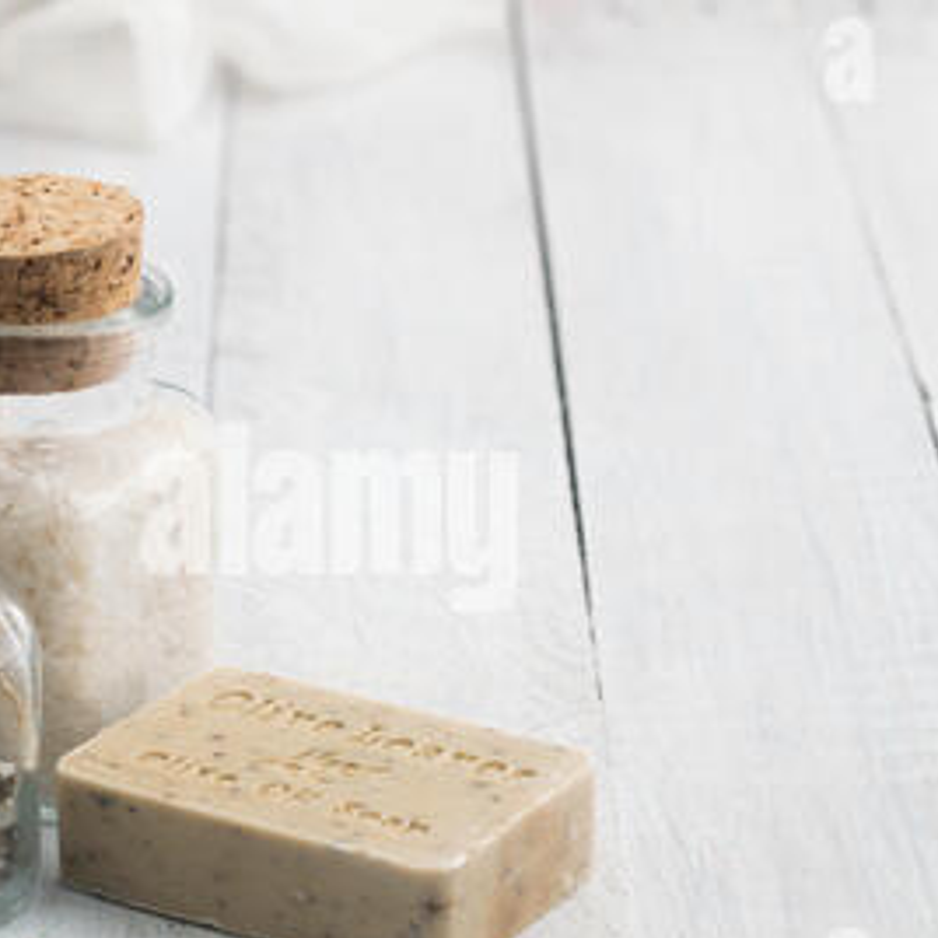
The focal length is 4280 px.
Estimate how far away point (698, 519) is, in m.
0.97
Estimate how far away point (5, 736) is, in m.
0.77
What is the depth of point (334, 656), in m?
0.90
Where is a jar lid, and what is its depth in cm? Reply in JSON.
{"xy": [43, 246], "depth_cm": 77.2}
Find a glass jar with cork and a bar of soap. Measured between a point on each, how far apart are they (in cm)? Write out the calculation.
Glass jar with cork: at (78, 449), depth ≈ 79.2 cm
Bar of soap: at (330, 824), depth ≈ 75.3 cm
Difference in the image plane ≈ 8.2 cm
Depth difference = 79.2 − 75.3 = 3.9 cm
Straight-line distance = √(difference in the image plane² + depth difference²) = √(8.2² + 3.9²) = 9.1 cm
